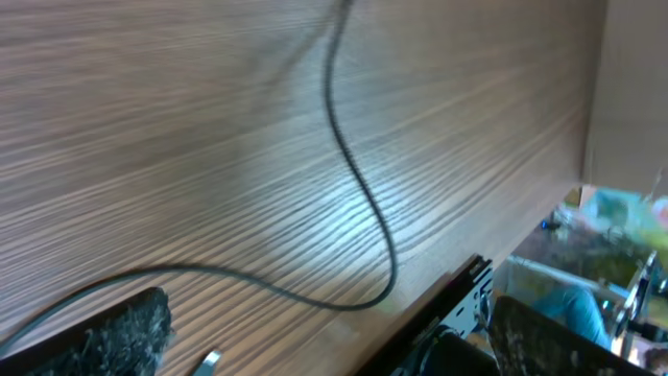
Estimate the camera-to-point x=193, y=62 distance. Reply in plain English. The camera is 18.3 centimetres from point x=193, y=62.
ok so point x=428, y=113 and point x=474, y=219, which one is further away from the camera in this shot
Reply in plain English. I'd go with point x=474, y=219.
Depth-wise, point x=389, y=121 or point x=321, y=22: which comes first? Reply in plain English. It looks like point x=321, y=22 is nearer.
